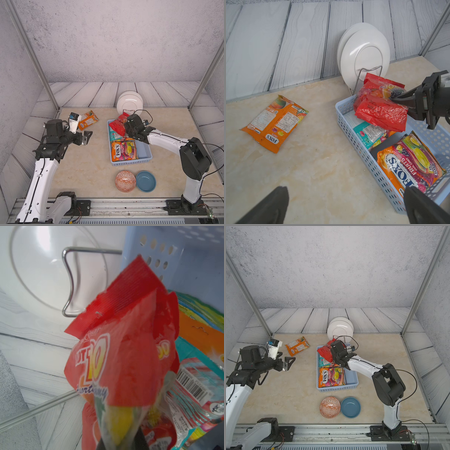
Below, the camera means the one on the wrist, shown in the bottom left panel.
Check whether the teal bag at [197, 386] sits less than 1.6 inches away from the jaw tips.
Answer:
no
